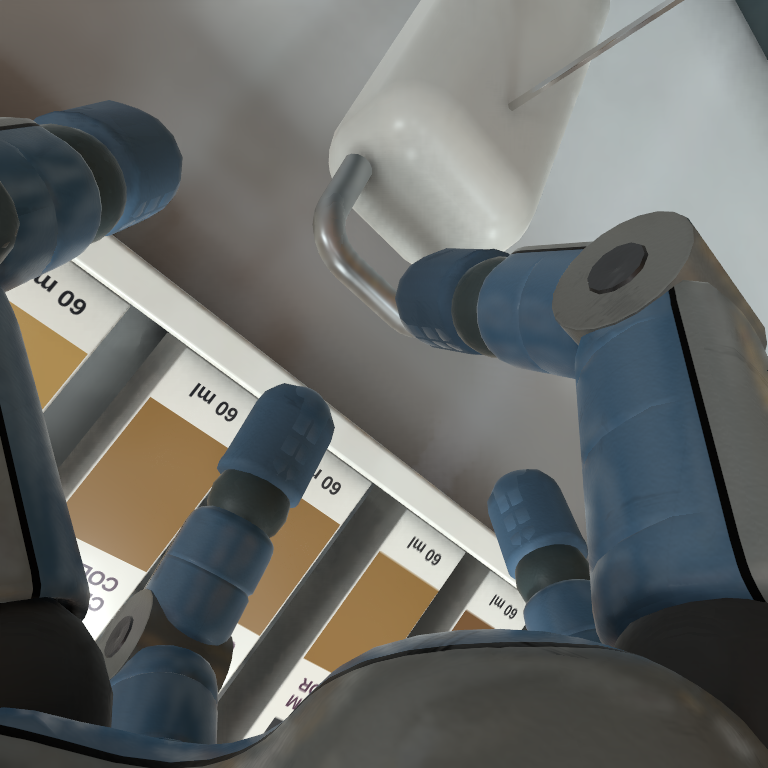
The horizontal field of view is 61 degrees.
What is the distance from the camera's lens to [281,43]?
0.32 m

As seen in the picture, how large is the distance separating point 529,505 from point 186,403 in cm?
13.1

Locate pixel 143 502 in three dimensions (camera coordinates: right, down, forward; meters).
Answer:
(-0.088, 0.043, 0.236)

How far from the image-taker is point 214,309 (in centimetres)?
32.8

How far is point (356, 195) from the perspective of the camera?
182 millimetres

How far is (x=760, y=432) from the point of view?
0.06 metres

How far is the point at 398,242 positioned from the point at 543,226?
0.22 metres

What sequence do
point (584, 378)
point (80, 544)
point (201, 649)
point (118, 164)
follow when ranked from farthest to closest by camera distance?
1. point (80, 544)
2. point (201, 649)
3. point (118, 164)
4. point (584, 378)

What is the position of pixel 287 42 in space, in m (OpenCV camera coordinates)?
(-0.048, -0.169, 0.321)

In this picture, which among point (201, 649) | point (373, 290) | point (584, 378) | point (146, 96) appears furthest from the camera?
point (146, 96)

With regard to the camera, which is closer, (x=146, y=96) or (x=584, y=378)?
(x=584, y=378)

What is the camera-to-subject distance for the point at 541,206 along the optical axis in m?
0.40

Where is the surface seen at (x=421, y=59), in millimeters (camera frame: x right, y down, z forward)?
(11, -93, 185)

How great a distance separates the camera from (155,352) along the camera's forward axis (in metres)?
0.25

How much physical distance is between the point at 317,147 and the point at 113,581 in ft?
0.75

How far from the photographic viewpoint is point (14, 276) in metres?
0.08

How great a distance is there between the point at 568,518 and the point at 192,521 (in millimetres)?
94

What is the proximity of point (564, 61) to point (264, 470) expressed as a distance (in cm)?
17.3

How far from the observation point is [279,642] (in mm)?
291

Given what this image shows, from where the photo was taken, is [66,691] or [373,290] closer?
[66,691]

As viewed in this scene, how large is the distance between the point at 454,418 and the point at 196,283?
17.3 centimetres

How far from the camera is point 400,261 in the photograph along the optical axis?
0.37 meters
